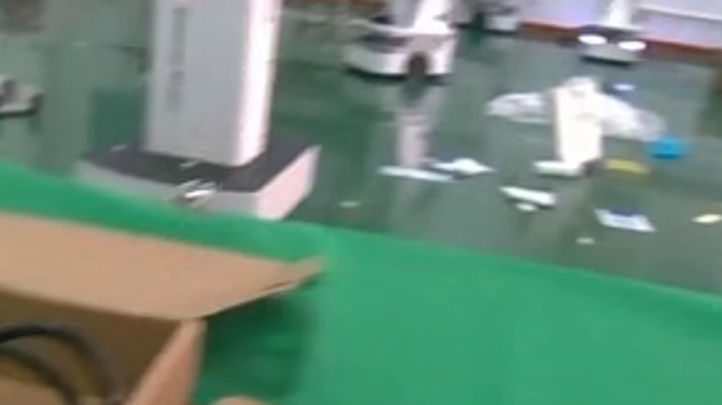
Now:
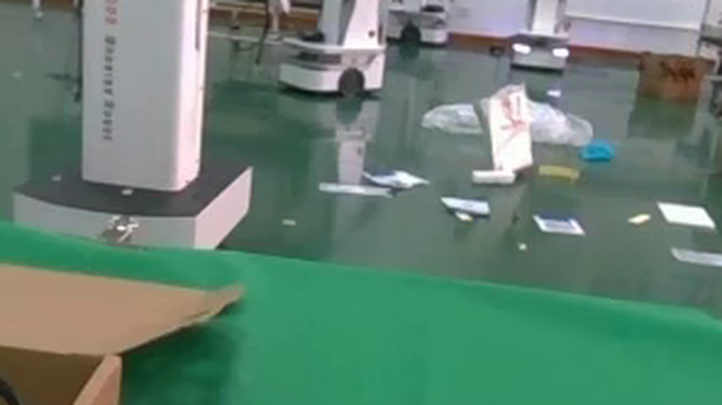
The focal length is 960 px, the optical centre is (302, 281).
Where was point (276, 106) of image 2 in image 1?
[340, 87]
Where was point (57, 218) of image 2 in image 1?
[122, 185]
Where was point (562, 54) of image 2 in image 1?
[635, 48]
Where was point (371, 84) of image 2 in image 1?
[438, 69]
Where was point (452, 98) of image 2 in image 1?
[519, 87]
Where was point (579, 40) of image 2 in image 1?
[653, 33]
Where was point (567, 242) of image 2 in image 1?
[632, 238]
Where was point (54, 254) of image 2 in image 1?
[127, 217]
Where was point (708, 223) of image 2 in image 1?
out of view
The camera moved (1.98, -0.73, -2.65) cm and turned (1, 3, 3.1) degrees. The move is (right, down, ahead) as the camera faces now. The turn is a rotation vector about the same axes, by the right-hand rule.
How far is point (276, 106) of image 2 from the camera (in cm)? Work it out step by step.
In image 1: (340, 87)
Lens distortion: small
Without the rotation = (340, 87) rotated by (-1, -3, -3.1) degrees = (280, 104)
Disparity in x = 280 − 276 = 4 px, too small to triangulate
Depth by eye ≈ 518.3 cm
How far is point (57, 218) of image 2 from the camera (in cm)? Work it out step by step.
In image 1: (122, 185)
Lens distortion: small
Without the rotation = (122, 185) rotated by (-1, -3, -3.1) degrees = (65, 212)
Disparity in x = 65 − 57 = 8 px, too small to triangulate
Depth by eye ≈ 248.4 cm
